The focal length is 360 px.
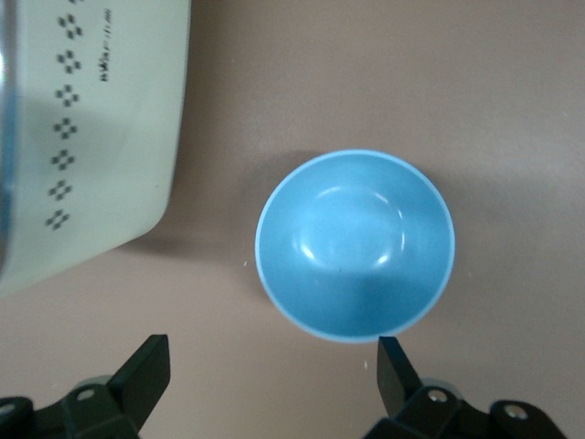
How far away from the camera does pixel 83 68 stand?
0.482ft

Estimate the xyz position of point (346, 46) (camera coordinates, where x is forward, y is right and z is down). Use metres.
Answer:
(0.266, 0.039, -0.134)

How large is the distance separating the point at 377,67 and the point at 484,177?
12.1 cm

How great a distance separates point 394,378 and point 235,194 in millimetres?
204

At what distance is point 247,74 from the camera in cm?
27.4

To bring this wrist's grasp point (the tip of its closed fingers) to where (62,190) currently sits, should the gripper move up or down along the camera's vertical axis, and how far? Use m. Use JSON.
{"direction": "up", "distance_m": 0.076}

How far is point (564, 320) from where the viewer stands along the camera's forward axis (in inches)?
11.60

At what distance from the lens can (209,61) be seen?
0.274 meters

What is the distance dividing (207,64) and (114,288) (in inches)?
8.17

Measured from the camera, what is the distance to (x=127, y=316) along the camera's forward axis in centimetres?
31.8

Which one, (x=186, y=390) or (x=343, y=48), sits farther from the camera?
(x=186, y=390)

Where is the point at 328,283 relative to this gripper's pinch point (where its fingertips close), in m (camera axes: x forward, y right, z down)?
(0.120, 0.037, -0.014)

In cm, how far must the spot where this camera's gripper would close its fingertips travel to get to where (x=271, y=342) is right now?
15.7

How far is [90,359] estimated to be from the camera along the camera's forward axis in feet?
1.077

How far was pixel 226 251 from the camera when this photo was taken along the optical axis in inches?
11.88

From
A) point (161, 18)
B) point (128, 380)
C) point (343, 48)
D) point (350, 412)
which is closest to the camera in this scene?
point (128, 380)

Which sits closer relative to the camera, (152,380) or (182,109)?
(152,380)

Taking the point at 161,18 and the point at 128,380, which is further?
the point at 161,18

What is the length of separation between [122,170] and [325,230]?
0.501ft

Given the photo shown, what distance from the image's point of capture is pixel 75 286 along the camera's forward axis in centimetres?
31.6

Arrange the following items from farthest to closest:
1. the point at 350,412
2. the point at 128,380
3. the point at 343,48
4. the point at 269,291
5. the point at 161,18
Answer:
the point at 350,412 → the point at 343,48 → the point at 269,291 → the point at 161,18 → the point at 128,380

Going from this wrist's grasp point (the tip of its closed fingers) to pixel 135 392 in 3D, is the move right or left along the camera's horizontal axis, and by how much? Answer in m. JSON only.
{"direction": "left", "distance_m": 0.045}

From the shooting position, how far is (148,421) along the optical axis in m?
0.337

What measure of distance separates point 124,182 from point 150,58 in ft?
0.233

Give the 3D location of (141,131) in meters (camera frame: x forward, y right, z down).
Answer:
(0.202, -0.089, -0.053)

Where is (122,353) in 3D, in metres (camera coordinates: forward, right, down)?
(0.325, -0.159, 0.120)

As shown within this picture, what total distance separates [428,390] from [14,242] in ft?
0.514
